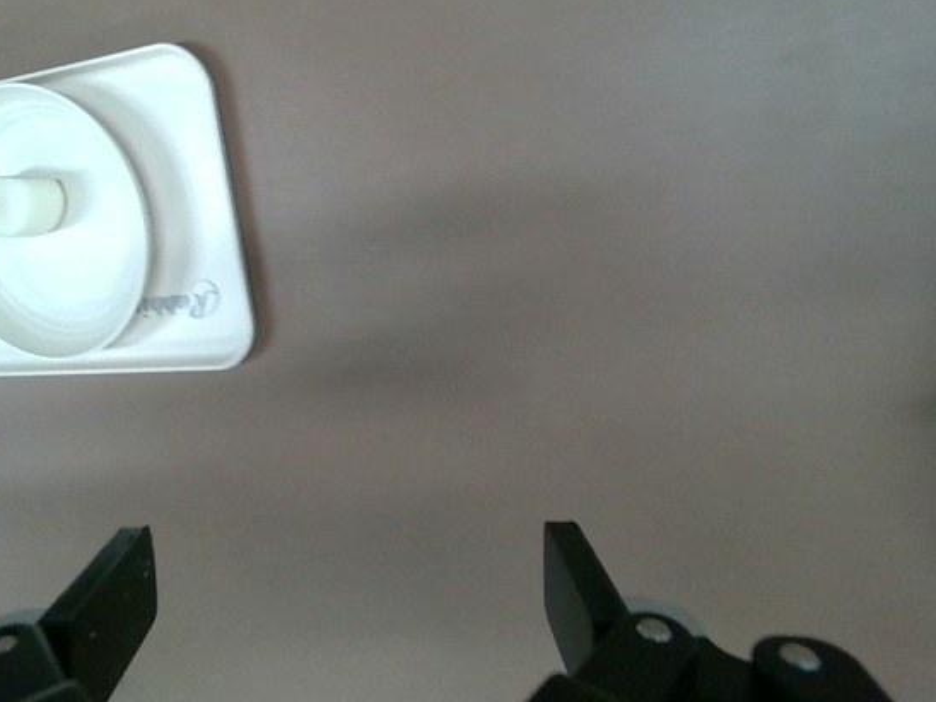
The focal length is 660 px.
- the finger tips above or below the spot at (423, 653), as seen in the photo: above
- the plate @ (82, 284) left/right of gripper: left
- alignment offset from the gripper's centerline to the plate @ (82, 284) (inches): left 8.6, up 1.2
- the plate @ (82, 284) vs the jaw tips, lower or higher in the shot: higher
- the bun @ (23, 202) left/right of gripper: left
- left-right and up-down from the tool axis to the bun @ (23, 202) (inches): left 9.4, up 3.5
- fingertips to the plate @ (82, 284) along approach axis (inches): 13.1
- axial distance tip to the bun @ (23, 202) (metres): 0.298
